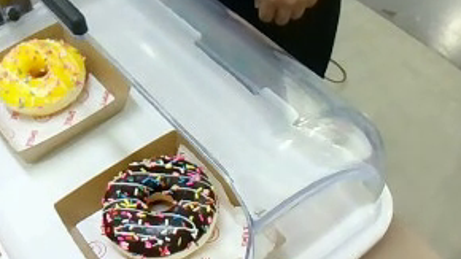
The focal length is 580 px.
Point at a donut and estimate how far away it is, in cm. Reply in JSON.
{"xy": [162, 202], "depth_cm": 45.1}
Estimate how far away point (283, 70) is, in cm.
37.9
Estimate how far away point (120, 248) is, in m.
0.446
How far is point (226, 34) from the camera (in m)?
0.403
